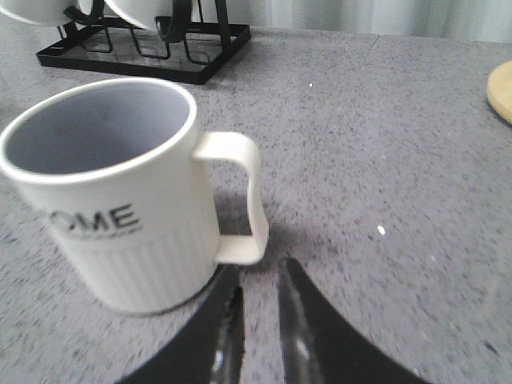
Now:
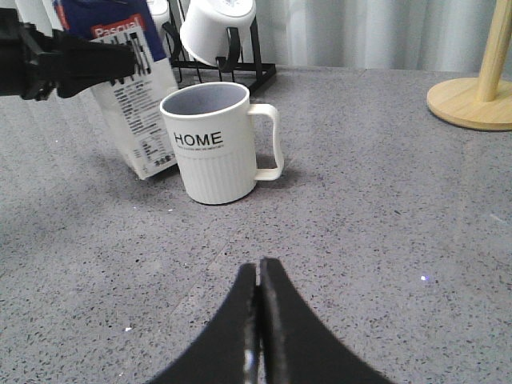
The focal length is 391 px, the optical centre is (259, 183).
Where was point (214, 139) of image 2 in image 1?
[120, 220]
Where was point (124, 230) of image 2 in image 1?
out of view
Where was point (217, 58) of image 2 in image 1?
[157, 19]
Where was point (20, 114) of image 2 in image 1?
out of view
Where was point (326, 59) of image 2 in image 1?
[318, 19]
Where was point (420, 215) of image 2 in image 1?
out of view
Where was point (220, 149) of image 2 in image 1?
[135, 234]
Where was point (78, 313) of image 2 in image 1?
out of view
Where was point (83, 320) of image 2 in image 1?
out of view
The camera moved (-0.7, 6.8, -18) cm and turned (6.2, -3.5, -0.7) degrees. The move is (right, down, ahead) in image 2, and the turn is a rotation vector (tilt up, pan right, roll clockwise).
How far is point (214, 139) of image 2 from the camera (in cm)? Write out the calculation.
Match in image 1: (120, 220)
Lens distortion: small
With the camera's turn undone = (120, 220) rotated by (-6.2, 3.5, 0.7) degrees = (144, 261)
Shift in y = 261 - 139 = 122 px
Pixels from centre = 261 - 183 = 78 px
Depth = (focal length × move down - pixels from centre × move ahead) / shift = (391 × 6.8 - 78 × (-18)) / 122 = (2658.8 - (-1404)) / 122 = 4062.8 / 122 = 33.3 cm
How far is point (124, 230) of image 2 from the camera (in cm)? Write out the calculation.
Match in image 1: out of view, so can't triangulate
Depth ≈ 36.3 cm
